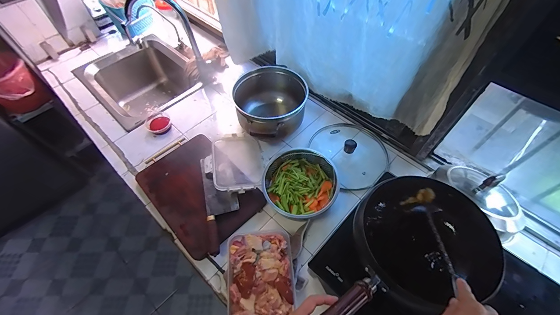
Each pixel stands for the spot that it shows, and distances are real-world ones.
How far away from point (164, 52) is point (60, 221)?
3.636 feet

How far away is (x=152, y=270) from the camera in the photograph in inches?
51.07

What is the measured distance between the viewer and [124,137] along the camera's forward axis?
2.938ft

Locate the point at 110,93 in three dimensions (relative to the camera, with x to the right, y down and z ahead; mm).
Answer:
(-804, -304, 1225)

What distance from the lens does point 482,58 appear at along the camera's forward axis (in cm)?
54.8

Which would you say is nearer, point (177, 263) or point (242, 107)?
point (242, 107)

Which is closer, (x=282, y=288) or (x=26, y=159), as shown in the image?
(x=282, y=288)

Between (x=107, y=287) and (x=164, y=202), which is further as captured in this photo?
(x=107, y=287)

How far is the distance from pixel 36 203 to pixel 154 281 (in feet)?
3.075

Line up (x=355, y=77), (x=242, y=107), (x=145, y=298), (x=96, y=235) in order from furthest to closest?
(x=96, y=235) → (x=145, y=298) → (x=242, y=107) → (x=355, y=77)

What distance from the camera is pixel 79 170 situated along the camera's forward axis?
1.553 m

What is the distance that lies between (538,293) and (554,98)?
41.5 cm

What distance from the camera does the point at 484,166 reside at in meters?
0.755

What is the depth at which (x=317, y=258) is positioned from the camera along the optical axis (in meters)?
0.602

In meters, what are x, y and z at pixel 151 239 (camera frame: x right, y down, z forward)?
(-0.678, 0.435, 1.362)

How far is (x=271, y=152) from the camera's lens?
843 millimetres

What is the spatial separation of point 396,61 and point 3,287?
1.974 metres

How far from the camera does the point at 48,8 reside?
100.4 centimetres

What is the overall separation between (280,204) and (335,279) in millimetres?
238

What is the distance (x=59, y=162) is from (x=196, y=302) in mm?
1072

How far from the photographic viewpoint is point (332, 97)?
3.002 feet

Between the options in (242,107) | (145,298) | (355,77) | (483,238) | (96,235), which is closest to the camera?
(483,238)

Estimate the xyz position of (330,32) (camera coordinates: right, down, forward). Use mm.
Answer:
(146, -359, 740)
